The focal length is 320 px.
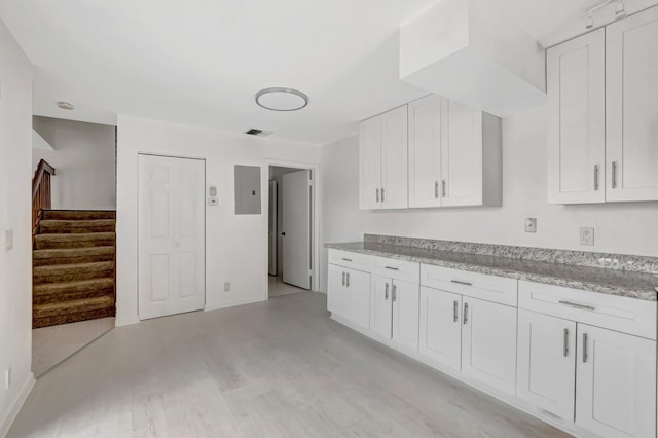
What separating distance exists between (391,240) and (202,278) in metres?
2.50

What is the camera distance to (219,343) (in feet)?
10.2

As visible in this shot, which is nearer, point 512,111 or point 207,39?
point 207,39

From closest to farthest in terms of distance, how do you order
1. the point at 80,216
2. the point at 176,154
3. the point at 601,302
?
1. the point at 601,302
2. the point at 176,154
3. the point at 80,216

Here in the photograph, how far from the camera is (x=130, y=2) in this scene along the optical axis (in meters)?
1.70

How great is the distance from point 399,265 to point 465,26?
6.15 ft

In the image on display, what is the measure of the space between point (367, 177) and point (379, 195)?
1.05ft

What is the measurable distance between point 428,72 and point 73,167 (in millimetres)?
6971

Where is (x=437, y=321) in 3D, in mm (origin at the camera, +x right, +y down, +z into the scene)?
(855, 807, 2490)

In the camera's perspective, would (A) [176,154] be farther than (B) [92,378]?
Yes

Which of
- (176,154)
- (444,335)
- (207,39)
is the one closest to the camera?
(207,39)

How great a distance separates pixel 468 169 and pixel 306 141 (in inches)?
110

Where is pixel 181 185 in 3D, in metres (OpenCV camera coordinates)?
(-1.87, -0.42, 4.01)

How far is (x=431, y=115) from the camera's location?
9.67 ft

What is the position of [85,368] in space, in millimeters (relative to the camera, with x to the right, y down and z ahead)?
(-2012, 1238, 2613)

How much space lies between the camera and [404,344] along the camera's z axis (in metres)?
2.80

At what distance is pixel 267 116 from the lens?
3631 mm

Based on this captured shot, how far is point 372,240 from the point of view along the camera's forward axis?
416 cm

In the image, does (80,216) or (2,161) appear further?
(80,216)

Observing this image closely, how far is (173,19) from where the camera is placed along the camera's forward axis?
1.85 m

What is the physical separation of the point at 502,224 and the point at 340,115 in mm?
2048

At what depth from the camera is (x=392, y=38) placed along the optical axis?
2.06m

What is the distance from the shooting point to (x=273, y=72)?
2.53m
